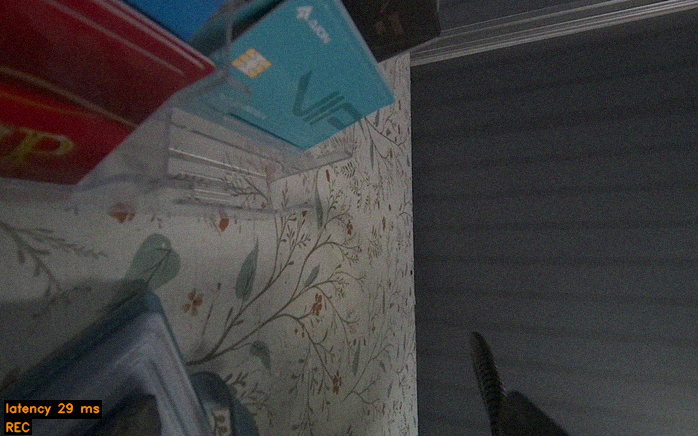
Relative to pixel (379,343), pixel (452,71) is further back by 11.2 in.
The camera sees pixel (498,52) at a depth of 26.5 in.
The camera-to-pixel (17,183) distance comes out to 3.1 in.
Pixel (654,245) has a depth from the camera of 22.8 in.
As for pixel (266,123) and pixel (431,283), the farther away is pixel (431,283).
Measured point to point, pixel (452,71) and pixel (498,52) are 3.3 in apart.
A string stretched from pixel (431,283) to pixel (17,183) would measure 26.4 in.
